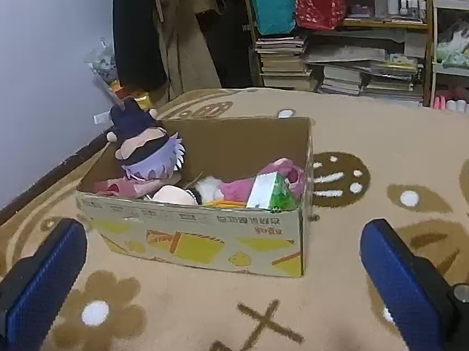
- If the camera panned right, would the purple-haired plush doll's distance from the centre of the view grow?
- Yes
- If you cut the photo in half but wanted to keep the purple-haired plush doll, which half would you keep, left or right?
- Left
